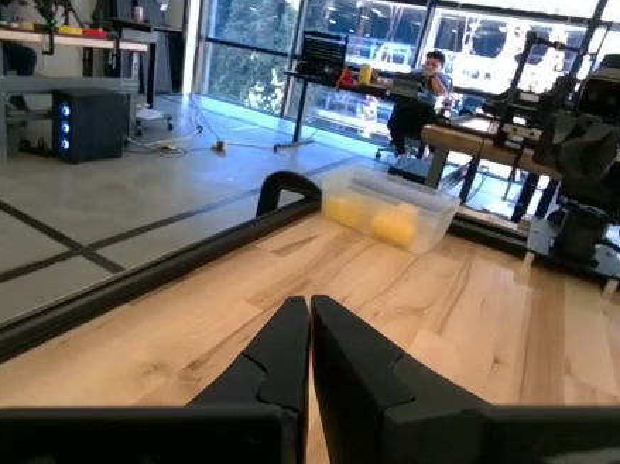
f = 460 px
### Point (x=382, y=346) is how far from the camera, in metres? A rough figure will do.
0.08 m

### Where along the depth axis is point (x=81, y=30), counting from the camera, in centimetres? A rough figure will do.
304 cm

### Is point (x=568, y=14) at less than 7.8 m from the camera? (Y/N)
Y

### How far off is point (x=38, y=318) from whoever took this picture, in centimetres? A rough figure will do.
33 cm

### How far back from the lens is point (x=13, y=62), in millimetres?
2884 mm

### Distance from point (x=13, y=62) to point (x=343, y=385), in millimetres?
3634 mm

